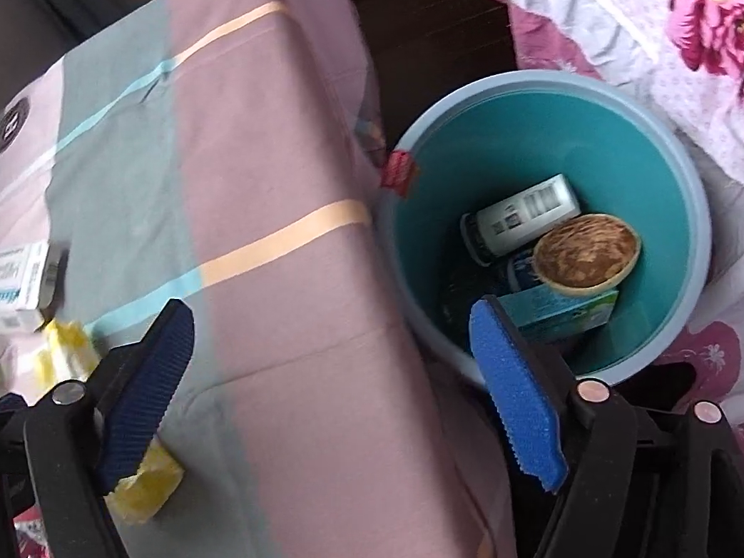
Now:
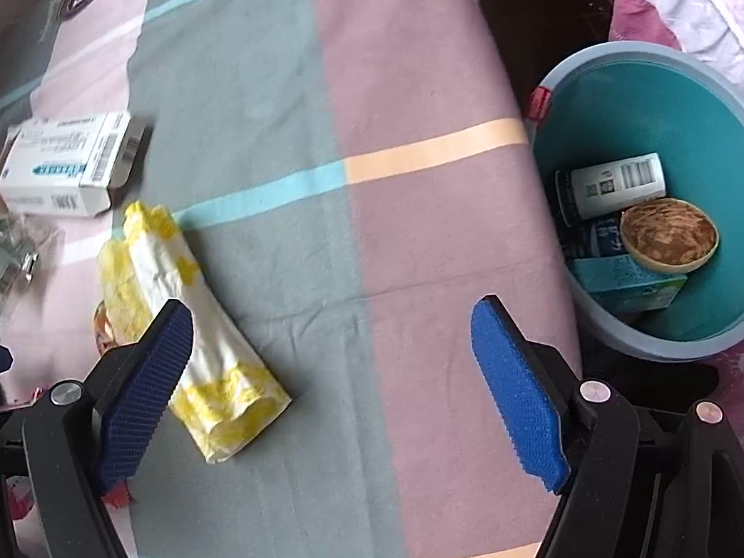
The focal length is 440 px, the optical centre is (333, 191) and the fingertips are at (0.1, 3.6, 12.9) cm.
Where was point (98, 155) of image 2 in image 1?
[27, 281]
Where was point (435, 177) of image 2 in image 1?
[275, 269]
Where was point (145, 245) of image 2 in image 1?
[61, 356]
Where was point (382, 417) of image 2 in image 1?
[255, 483]
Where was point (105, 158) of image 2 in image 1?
[32, 283]
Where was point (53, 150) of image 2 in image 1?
out of view
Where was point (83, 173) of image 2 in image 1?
[18, 298]
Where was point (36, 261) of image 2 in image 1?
out of view
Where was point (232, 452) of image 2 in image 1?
[144, 516]
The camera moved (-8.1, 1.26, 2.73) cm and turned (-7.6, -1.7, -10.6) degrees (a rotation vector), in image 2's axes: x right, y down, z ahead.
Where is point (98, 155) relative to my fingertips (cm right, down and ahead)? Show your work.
Same point in image 1: (27, 281)
Lens distortion: too large to triangulate
Estimated depth ≈ 26.4 cm
Right of the camera ≈ -15.8 cm
Down from the camera ≈ -2.4 cm
From the fingertips = (right, down, depth) - fingertips = (-15.8, -2.4, 26.4) - (0.1, 3.6, 12.9) = (-15.9, -6.0, 13.5) cm
Between the fingers? no
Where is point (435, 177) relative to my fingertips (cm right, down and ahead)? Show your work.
Same point in image 1: (275, 269)
Lens distortion: small
With the camera's turn undone = (275, 269) rotated by (7.6, 1.7, 10.6) degrees = (281, 199)
Parallax in x = 281 - 435 = -154 px
Pixels from centre = 281 - 333 = -52 px
Depth = (focal length · move right - pixels from centre · move ahead) / parallax = (440 · (-8.1) - (-52) · 2.73) / (-154) = (-3564 - (-141.96)) / (-154) = -3422.04 / (-154) = 22.2 cm
Right of the camera = (x - centre x) · depth / focal length = (435 - 333) · 22.2 / 440 = 5.1 cm
Down from the camera = (y - centre y) · depth / focal length = (177 - 191) · 22.2 / 440 = -0.7 cm
From the fingertips = (right, down, depth) - fingertips = (5.1, -0.7, 22.2) - (0.1, 3.6, 12.9) = (5.0, -4.3, 9.3) cm
Between the fingers? no
